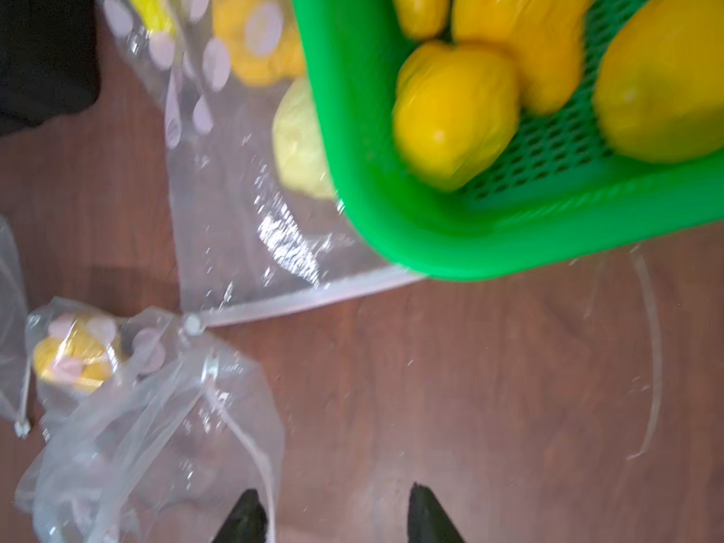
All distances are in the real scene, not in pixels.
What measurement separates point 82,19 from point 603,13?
0.442 metres

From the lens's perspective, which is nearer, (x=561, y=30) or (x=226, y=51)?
(x=561, y=30)

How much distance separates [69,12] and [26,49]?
71 mm

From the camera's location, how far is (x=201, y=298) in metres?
0.337

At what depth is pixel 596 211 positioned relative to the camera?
16.2cm

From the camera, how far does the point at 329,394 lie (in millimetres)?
298

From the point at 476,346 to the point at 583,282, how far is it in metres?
0.074

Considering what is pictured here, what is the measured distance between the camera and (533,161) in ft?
0.824

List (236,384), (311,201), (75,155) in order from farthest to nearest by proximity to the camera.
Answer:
(75,155)
(236,384)
(311,201)

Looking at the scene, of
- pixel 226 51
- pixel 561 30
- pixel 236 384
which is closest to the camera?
pixel 561 30

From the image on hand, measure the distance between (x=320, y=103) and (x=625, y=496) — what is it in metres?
0.274

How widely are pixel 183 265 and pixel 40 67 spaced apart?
0.658 feet

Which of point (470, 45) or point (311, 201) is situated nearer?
point (470, 45)

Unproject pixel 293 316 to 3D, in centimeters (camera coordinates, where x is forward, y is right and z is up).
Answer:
(30.8, -5.6, -3.4)

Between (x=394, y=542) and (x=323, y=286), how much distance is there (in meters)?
0.184

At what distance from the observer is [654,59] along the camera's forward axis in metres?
0.186

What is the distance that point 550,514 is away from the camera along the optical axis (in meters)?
0.248

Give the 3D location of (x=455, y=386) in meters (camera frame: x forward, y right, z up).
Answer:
(0.268, 0.063, -0.074)

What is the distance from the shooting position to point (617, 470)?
0.237 m

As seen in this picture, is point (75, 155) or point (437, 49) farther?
point (75, 155)

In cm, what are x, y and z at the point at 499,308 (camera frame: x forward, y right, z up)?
(25.9, 8.9, -2.3)

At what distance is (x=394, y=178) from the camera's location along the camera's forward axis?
0.697 ft

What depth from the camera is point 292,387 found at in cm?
30.9
